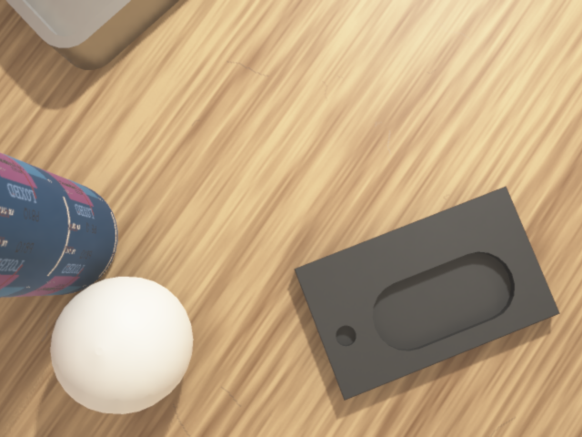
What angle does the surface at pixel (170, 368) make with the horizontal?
62 deg
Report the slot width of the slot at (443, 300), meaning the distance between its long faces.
3 centimeters
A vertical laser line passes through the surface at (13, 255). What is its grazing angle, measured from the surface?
0 deg
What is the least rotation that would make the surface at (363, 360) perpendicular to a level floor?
90 deg
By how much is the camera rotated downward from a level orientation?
83 deg
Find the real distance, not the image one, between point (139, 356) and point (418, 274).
13 centimeters
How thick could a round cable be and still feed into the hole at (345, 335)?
1 centimeter
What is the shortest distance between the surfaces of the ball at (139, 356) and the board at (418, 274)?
5 centimeters
